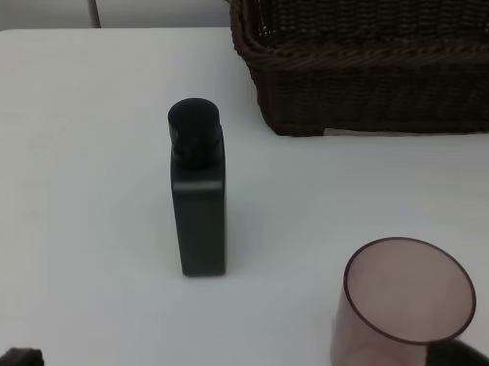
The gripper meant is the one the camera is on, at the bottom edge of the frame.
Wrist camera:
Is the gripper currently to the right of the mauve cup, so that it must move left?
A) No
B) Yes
A) No
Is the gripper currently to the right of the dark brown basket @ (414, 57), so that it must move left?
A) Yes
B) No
B) No
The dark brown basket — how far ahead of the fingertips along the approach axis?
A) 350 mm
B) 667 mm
A) 350 mm
